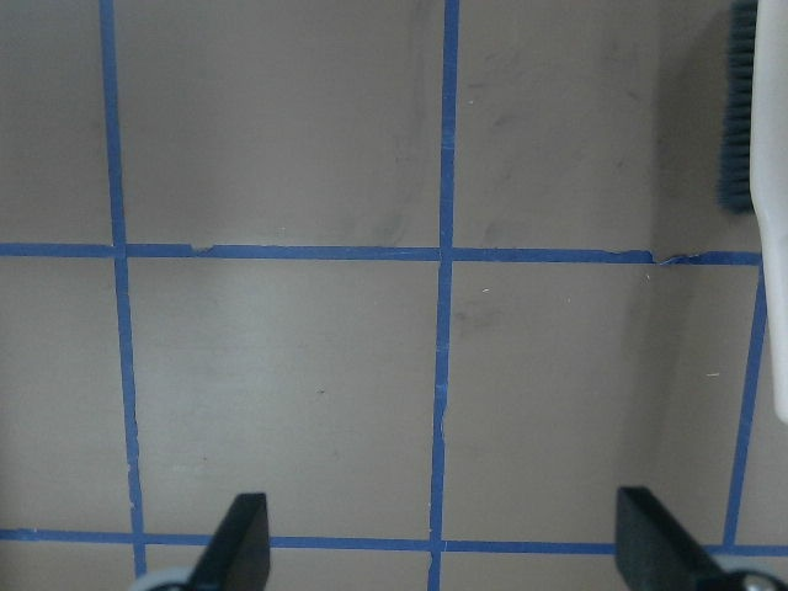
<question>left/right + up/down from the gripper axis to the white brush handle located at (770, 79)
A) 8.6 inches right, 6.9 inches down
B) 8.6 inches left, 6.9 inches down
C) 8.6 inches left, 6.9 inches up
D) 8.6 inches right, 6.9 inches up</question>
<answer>D</answer>
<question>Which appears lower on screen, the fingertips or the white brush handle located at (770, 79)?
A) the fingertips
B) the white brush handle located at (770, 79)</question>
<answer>A</answer>
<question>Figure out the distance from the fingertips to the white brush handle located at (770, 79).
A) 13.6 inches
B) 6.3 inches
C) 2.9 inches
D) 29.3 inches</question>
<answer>A</answer>
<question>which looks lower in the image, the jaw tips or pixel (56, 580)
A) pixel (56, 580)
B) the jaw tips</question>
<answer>A</answer>
